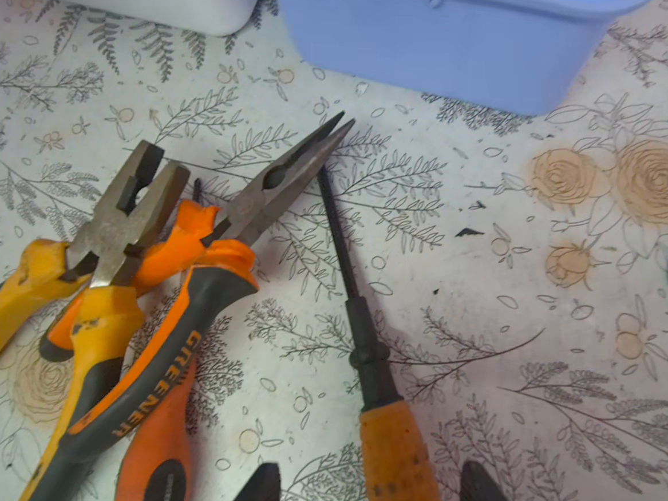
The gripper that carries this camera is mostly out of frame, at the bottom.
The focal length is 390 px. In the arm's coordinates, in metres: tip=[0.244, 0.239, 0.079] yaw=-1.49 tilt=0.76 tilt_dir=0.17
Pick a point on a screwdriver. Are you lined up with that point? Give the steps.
Screwdriver: pixel (400, 484)
Spot straight below the gripper: (375, 454)
Error right in the picture ≈ 0.008 m
Error up in the picture ≈ -0.009 m
Picture right, in the arm's axes = (cos(yaw), sin(yaw)) = (cos(-1.49), sin(-1.49)) = (0.081, -0.997)
Picture up, in the arm's axes = (-sin(yaw), cos(yaw)) = (0.997, 0.081)
Move = error right × picture right + error up × picture up = 0.008 × (0.081, -0.997) + (-0.009) × (0.997, 0.081) = (-0.008, -0.009) m
New position = tip + move = (0.244, 0.239) + (-0.008, -0.009) = (0.236, 0.230) m
Length of the move = √((-0.008)² + (-0.009)²) = 0.012 m
Lined up (within 0.02 m)? 0.012 < 0.02, so yes
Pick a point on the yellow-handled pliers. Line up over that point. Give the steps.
Yellow-handled pliers: pixel (99, 260)
Spot straight below the gripper: (375, 454)
Error right in the picture ≈ -0.115 m
Error up in the picture ≈ 0.069 m
Picture right, in the arm's axes = (cos(yaw), sin(yaw)) = (cos(-1.49), sin(-1.49)) = (0.081, -0.997)
Picture up, in the arm's axes = (-sin(yaw), cos(yaw)) = (0.997, 0.081)
Move = error right × picture right + error up × picture up = -0.115 × (0.081, -0.997) + 0.069 × (0.997, 0.081) = (0.059, 0.120) m
New position = tip + move = (0.244, 0.239) + (0.059, 0.120) = (0.303, 0.359) m
Length of the move = √(0.059² + 0.120²) = 0.134 m
Lined up before the move (within 0.02 m)? 0.134 ≥ 0.02, so no
